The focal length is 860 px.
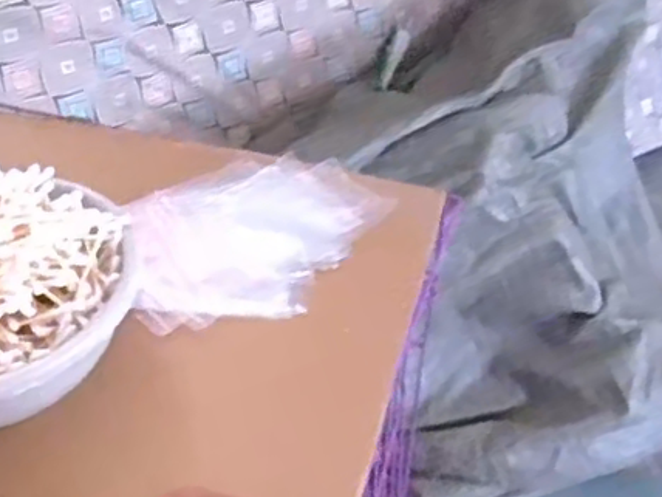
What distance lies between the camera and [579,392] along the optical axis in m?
0.991

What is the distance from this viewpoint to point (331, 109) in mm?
1143

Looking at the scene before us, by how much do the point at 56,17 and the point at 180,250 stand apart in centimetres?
43.8

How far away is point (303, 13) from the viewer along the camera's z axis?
1.062 m

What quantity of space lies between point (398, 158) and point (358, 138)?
19.8 cm

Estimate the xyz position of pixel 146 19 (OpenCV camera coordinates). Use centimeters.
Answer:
(-20.9, -25.6, 94.4)

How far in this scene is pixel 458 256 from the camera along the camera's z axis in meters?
0.963

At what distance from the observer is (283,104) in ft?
3.649

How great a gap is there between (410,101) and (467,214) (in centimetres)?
24.8

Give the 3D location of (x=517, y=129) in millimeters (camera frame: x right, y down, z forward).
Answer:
(205, -134, 993)

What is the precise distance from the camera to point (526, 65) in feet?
3.339

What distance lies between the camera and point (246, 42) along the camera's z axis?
103.9cm

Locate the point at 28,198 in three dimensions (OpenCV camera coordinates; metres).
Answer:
(-0.160, -0.026, 0.440)

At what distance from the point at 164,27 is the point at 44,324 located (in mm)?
600

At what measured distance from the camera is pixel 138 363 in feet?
1.666

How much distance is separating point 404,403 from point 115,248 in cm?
50.8

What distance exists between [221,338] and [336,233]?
0.115 m

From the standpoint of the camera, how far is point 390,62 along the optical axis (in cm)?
116.2
